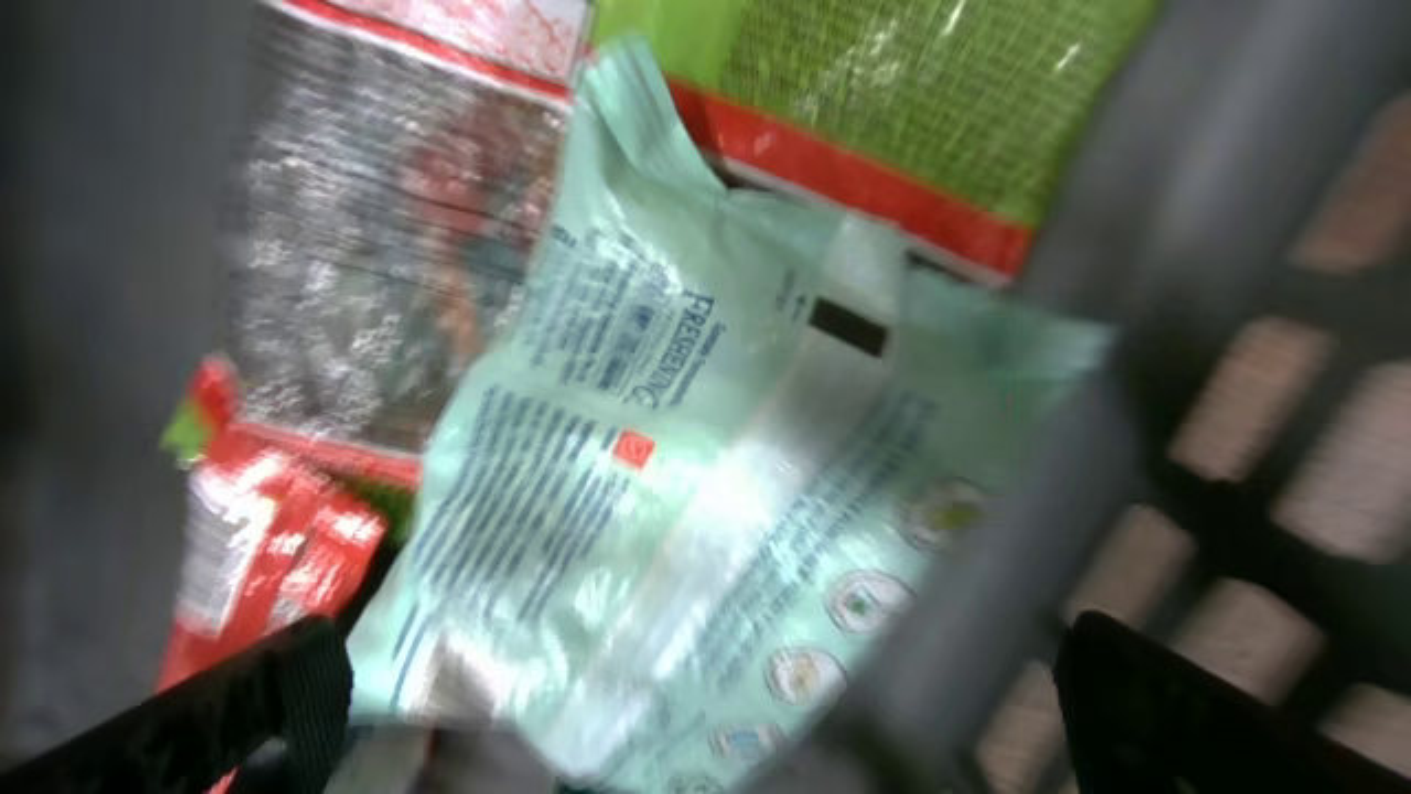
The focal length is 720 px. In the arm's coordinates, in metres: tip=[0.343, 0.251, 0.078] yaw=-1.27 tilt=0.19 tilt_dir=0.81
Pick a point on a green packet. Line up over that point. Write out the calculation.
Green packet: pixel (741, 420)
Spot straight below the gripper: (728, 484)
Gap right in the picture ≈ 0.002 m
Gap up in the picture ≈ 0.014 m
Picture right, in the arm's axes = (cos(yaw), sin(yaw)) = (cos(-1.27), sin(-1.27)) = (0.296, -0.955)
Picture up, in the arm's axes = (-sin(yaw), cos(yaw)) = (0.955, 0.296)
Move = gap right * picture right + gap up * picture up = 0.002 * (0.296, -0.955) + 0.014 * (0.955, 0.296) = (0.014, 0.002) m
Target = tip + move = (0.343, 0.251) + (0.014, 0.002) = (0.357, 0.253) m
Distance to move = sqrt(0.014^2 + 0.002^2) = 0.014 m
Lined up before moving (within 0.02 m)? 0.014 < 0.02, so yes
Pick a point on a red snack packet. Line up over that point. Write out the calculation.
Red snack packet: pixel (281, 530)
Spot straight below the gripper: (728, 484)
Gap right in the picture ≈ -0.105 m
Gap up in the picture ≈ -0.019 m
Picture right, in the arm's axes = (cos(yaw), sin(yaw)) = (cos(-1.27), sin(-1.27)) = (0.296, -0.955)
Picture up, in the arm's axes = (-sin(yaw), cos(yaw)) = (0.955, 0.296)
Move = gap right * picture right + gap up * picture up = -0.105 * (0.296, -0.955) + (-0.019) * (0.955, 0.296) = (-0.049, 0.095) m
Target = tip + move = (0.343, 0.251) + (-0.049, 0.095) = (0.294, 0.346) m
Distance to move = sqrt((-0.049)^2 + 0.095^2) = 0.107 m
Lined up before moving (within 0.02 m)? 0.107 >= 0.02, so no
